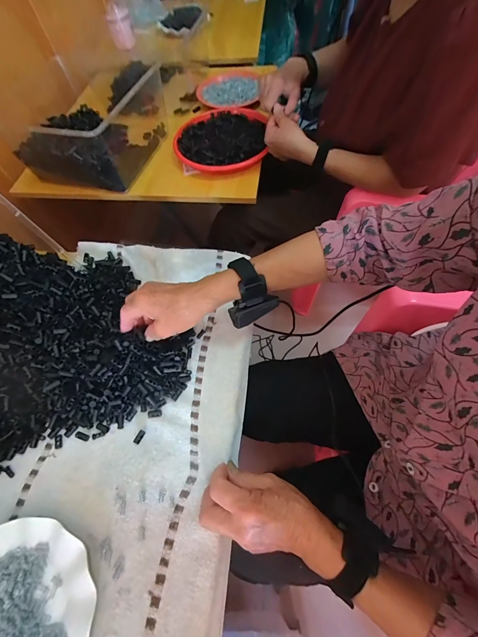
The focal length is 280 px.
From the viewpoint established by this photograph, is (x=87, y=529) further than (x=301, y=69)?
No

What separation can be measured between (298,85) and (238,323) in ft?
1.766

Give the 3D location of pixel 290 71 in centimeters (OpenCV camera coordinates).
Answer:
(10.6, -51.3, 58.7)

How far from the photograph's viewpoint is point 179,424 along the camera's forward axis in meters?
0.398

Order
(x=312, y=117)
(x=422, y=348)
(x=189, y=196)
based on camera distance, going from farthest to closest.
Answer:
(x=312, y=117)
(x=189, y=196)
(x=422, y=348)

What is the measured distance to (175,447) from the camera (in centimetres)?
38.5

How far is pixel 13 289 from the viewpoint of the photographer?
43.0 cm

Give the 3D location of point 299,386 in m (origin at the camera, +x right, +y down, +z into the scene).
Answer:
(0.108, 0.121, 0.506)

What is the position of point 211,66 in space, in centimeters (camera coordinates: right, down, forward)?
(-8.3, -75.7, 84.8)

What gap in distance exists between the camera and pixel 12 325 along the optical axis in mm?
406

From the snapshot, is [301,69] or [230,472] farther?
[301,69]

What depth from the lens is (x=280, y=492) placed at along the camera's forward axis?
12.29 inches

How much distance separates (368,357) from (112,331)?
421mm

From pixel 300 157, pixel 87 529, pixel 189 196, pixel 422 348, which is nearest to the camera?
pixel 87 529

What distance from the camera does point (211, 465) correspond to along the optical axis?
0.370 m

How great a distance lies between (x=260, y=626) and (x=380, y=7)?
107.9 cm

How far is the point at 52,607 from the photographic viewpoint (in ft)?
1.028

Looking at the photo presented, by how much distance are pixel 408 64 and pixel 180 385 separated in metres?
0.615

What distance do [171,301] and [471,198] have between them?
0.306 meters

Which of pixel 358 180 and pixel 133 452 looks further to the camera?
pixel 358 180

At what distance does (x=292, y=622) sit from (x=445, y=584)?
1.037ft

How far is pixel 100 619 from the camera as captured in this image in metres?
0.304

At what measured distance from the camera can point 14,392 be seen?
39.5 cm
